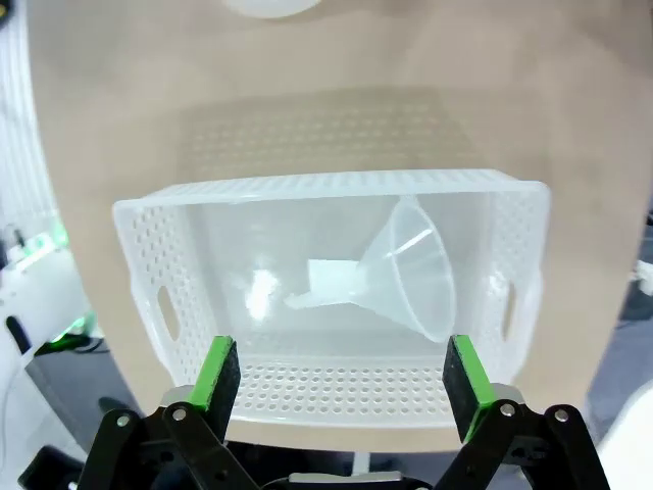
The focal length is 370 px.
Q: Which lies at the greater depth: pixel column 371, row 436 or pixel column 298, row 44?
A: pixel column 371, row 436
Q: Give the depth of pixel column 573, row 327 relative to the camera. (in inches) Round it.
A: 12in
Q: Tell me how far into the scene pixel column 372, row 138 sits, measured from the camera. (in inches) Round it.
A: 10in
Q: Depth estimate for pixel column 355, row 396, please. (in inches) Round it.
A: 13in
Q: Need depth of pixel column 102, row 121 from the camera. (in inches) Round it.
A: 11in
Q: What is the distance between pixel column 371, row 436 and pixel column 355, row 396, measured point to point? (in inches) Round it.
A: 5in
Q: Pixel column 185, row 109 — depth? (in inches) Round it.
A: 11in
